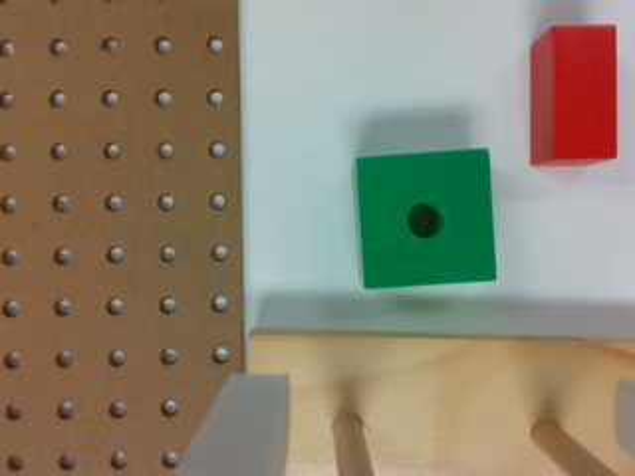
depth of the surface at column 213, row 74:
11.8 inches
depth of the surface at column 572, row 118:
10.8 inches
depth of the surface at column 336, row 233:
11.9 inches
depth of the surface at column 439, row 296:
12.0 inches
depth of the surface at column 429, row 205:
11.1 inches
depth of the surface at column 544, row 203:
11.9 inches
